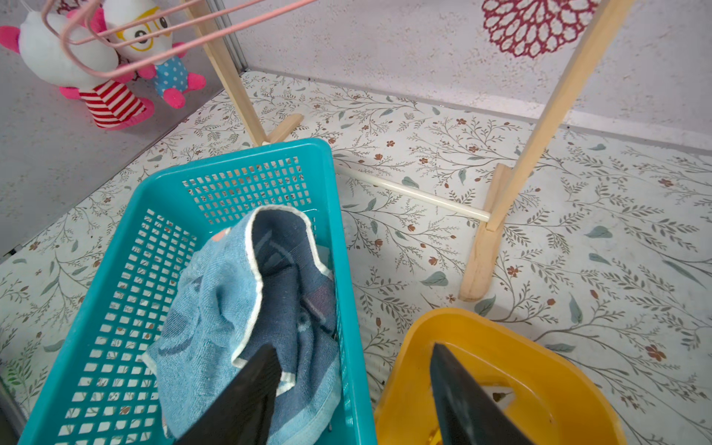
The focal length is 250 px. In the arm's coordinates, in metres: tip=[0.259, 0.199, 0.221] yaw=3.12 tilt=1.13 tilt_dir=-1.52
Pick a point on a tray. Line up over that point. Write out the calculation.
Tray: pixel (519, 362)
Where the gripper would land: (383, 402)
Offset right in the image: about 0.133 m
Offset up in the image: about 0.029 m
Image right, in the arm's axes = (cos(yaw), sin(yaw)) = (cos(3.12), sin(3.12)) = (-1.000, 0.022)
Image up, in the arm's axes = (-sin(yaw), cos(yaw)) = (-0.022, -1.000)
Move = offset right * image right + offset up * image up = 0.133 * (-1.000, 0.022) + 0.029 * (-0.022, -1.000) = (-0.134, -0.026) m
Target = tip + move = (0.259, 0.199) + (-0.134, -0.026) = (0.125, 0.173) m
Length of the move = sqrt((-0.134)^2 + (-0.026)^2) = 0.136 m
Lined up before the move (within 0.02 m)? 0.136 >= 0.02, so no
